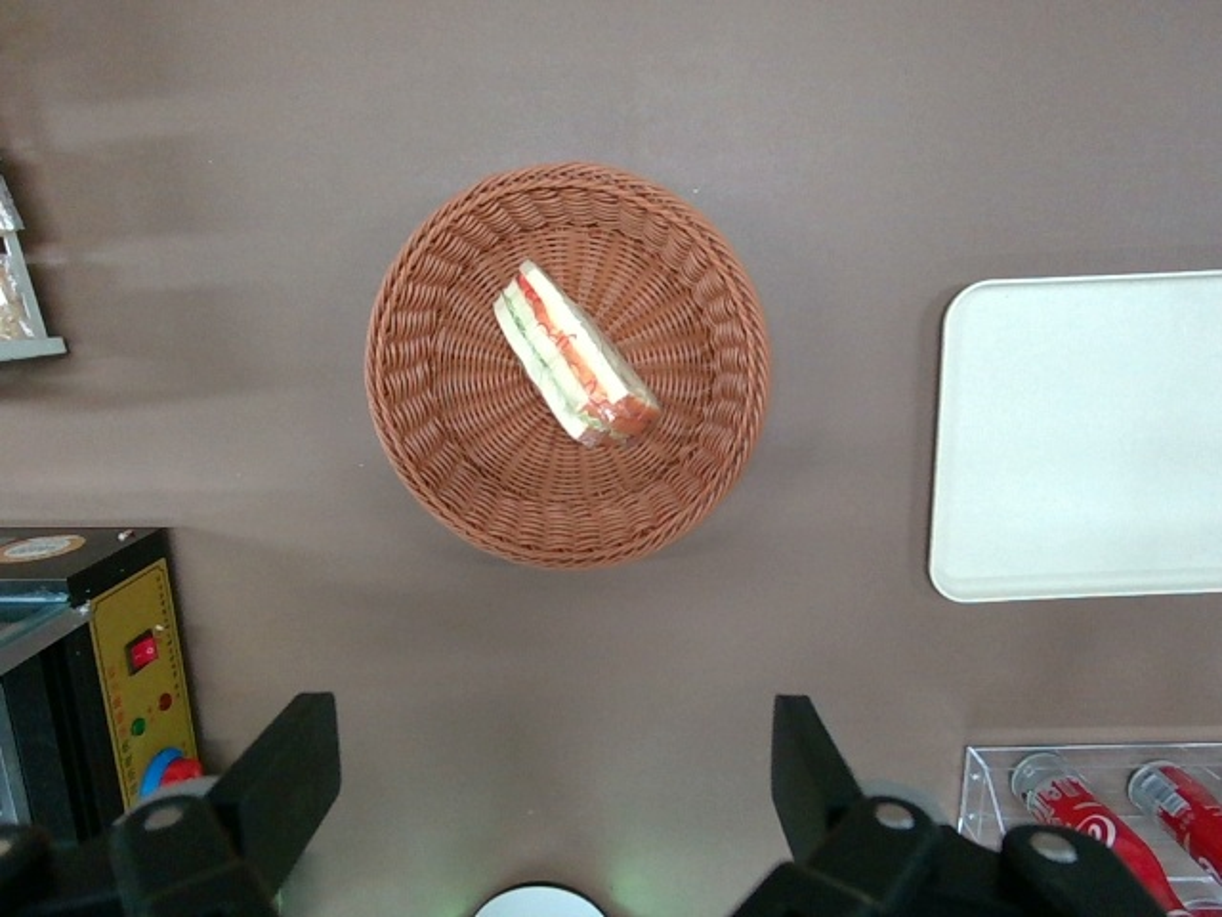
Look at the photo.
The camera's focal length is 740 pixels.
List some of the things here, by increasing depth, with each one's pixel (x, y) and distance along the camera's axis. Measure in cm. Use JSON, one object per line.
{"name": "wrapped sandwich", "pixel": [583, 381], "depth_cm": 47.0}
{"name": "black yellow machine", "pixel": [96, 707], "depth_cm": 53.6}
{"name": "clear plastic package", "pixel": [16, 323], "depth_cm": 55.1}
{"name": "brown wicker basket", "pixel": [455, 415], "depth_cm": 58.3}
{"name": "white rectangular tray", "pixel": [1079, 453], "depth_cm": 59.8}
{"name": "red soda can", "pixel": [1054, 793], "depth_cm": 62.1}
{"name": "clear plastic bin", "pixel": [990, 809], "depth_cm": 66.7}

